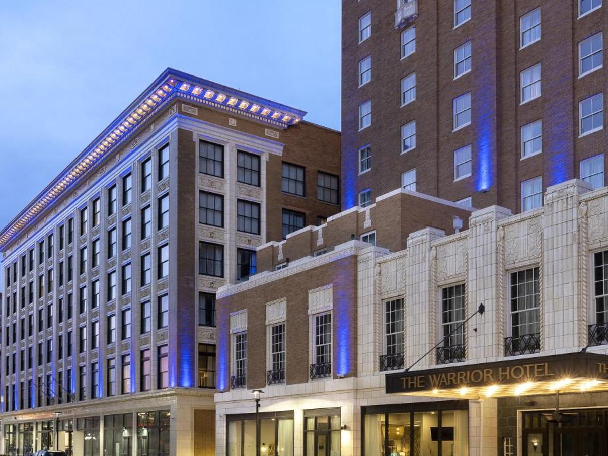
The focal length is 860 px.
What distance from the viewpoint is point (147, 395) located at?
61722 millimetres

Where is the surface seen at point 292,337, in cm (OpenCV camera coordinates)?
(-62, 576, 4512)

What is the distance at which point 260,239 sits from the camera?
212 ft

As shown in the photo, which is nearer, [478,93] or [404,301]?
[404,301]

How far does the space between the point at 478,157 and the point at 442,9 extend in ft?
33.3

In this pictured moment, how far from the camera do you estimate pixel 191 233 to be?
61.2 meters

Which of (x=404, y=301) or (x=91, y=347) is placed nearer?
(x=404, y=301)

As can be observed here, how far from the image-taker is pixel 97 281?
72.7m

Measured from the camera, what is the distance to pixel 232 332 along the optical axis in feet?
169

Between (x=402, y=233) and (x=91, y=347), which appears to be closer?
(x=402, y=233)

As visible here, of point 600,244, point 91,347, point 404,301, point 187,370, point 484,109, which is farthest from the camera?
point 91,347

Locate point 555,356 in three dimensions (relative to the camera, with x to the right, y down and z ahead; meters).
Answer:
(7.27, 3.71, 24.63)

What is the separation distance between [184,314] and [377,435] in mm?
24846

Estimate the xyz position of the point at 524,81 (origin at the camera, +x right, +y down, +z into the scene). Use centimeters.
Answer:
(1139, -758, 4473)

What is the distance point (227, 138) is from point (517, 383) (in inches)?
1590

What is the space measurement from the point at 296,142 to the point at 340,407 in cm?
3175

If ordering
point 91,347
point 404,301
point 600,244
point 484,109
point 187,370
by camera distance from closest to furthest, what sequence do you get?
point 600,244
point 404,301
point 484,109
point 187,370
point 91,347

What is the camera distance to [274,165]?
6654 cm

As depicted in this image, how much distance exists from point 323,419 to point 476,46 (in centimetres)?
2168

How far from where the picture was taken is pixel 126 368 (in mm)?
66225

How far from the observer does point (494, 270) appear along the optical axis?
110 ft

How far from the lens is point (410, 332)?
37.3 meters

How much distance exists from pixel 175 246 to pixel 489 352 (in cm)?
3155
